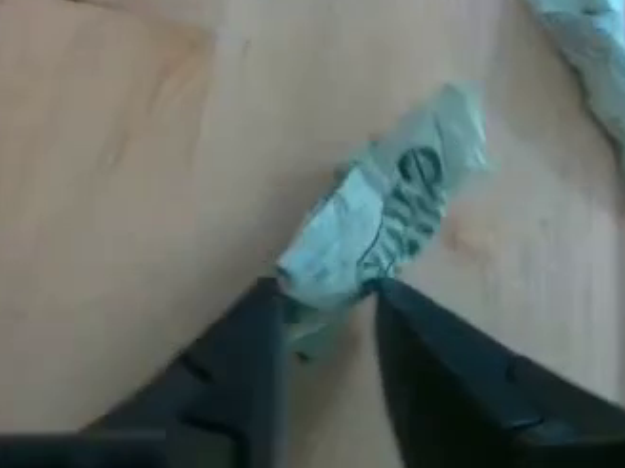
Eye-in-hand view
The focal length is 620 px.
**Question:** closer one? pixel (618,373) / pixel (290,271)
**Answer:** Pixel (290,271)

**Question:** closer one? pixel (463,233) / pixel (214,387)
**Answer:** Pixel (214,387)

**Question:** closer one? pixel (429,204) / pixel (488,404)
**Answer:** Pixel (488,404)

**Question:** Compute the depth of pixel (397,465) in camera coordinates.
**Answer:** Roughly 0.11 meters

